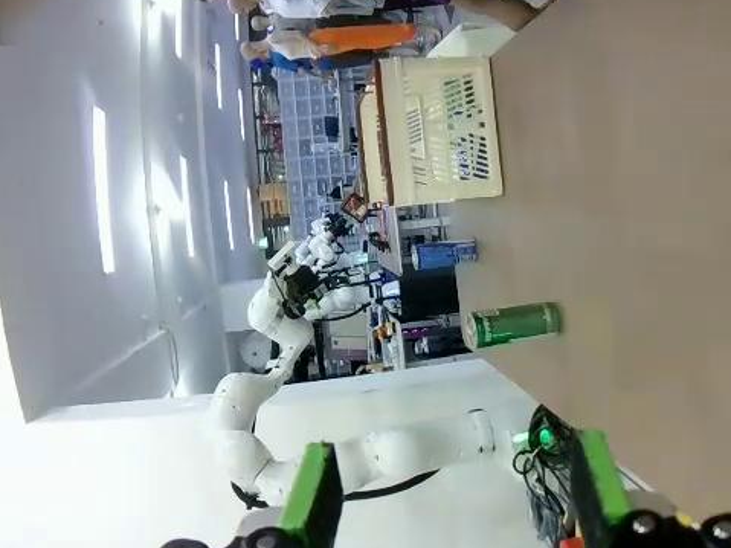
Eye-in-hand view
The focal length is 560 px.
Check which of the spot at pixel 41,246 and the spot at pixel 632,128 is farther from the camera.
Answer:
The spot at pixel 41,246
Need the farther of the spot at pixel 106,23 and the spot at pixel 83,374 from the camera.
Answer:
The spot at pixel 106,23
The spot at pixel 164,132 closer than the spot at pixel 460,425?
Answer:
No
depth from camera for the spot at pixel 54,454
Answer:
1.85 meters
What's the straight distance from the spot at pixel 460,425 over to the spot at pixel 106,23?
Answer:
3.06 meters
